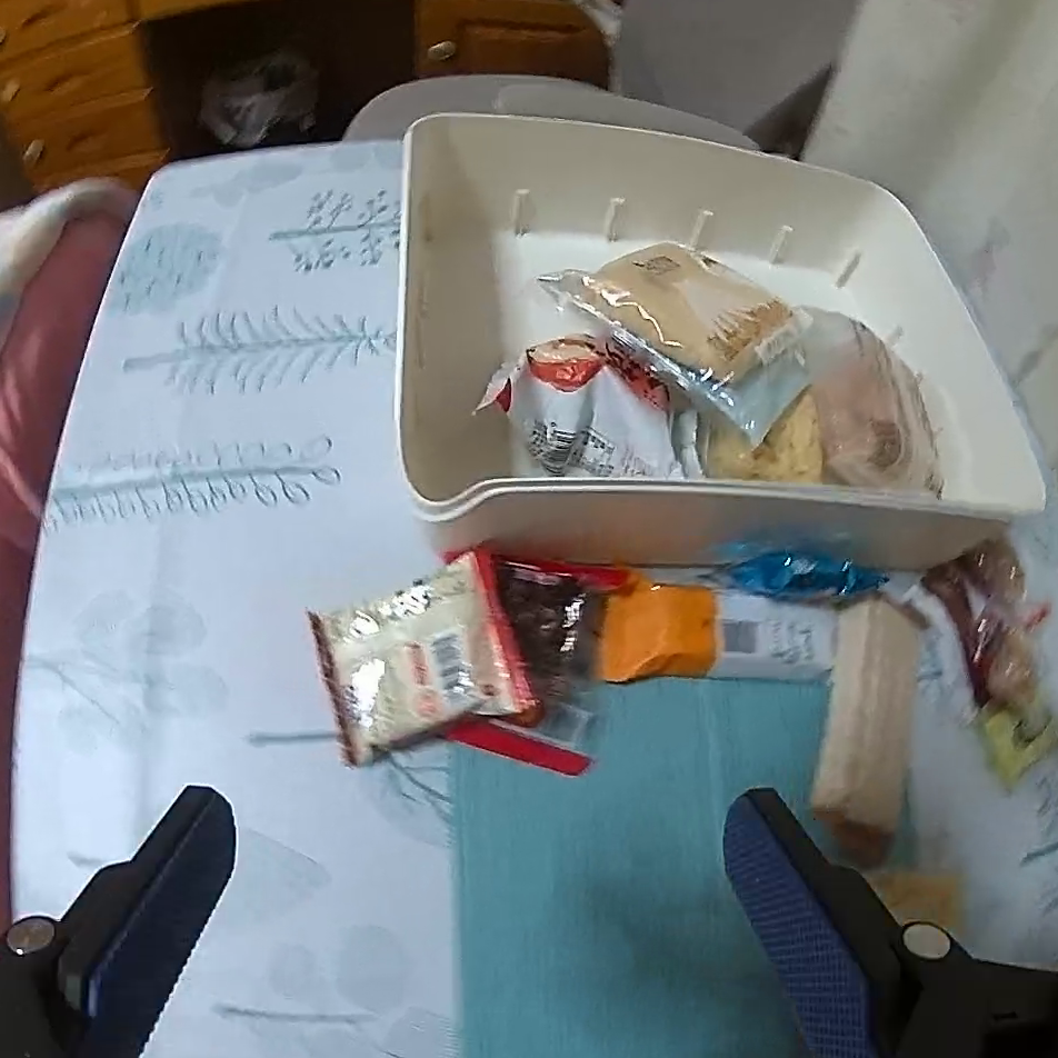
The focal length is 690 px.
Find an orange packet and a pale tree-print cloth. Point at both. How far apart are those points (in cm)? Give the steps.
Orange packet: pixel (659, 631), depth: about 28.6 cm
Pale tree-print cloth: pixel (210, 481), depth: about 31.5 cm
Difference in the image plane: about 22.0 cm
Depth difference = 31.5 - 28.6 = 2.9 cm
Straight-line distance = sqrt(difference in the image plane^2 + depth difference^2) = sqrt(22.0^2 + 2.9^2) = 22.2 cm
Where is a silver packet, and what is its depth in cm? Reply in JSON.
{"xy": [415, 665], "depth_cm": 26.4}
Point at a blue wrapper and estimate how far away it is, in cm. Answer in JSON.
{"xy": [797, 571], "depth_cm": 27.2}
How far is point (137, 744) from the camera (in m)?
0.27
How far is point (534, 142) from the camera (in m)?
0.32
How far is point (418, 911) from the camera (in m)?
0.26
